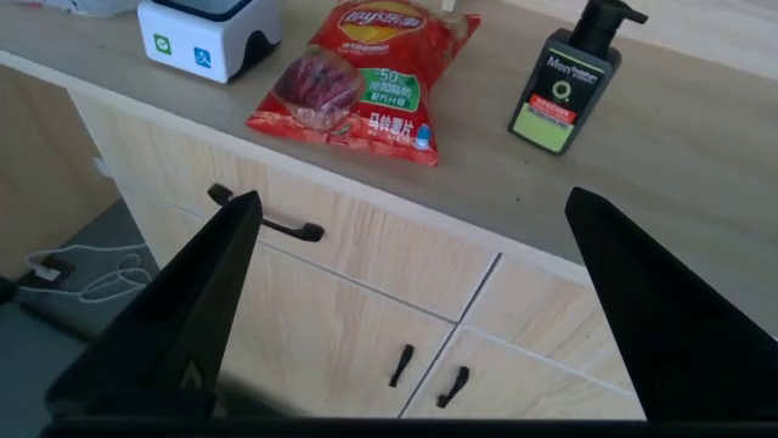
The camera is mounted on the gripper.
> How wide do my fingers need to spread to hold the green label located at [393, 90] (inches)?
Best guess: 1.8in.
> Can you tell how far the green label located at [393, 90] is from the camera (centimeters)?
Somewhere near 33.3cm.
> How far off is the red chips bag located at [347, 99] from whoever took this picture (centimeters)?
That's 33.5cm.
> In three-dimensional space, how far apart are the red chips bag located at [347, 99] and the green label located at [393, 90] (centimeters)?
Approximately 3.9cm.
